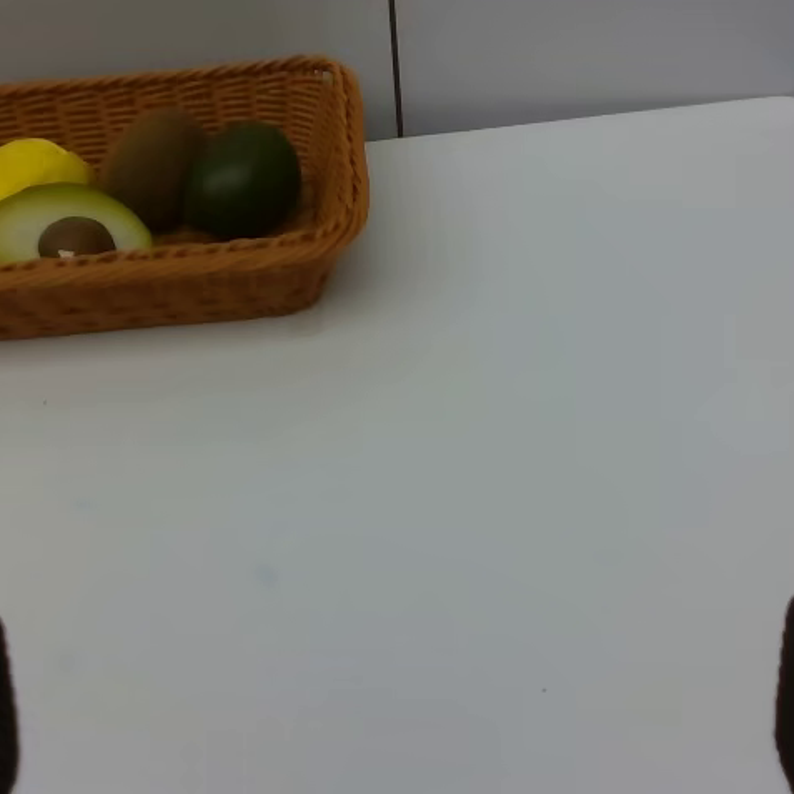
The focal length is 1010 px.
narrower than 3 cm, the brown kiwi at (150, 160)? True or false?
false
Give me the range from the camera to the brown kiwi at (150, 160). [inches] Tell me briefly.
The range from the camera to the brown kiwi at (150, 160) is 22.5 in.
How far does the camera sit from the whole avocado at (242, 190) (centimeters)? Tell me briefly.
From the viewpoint of this photo, the whole avocado at (242, 190) is 56.5 cm away.
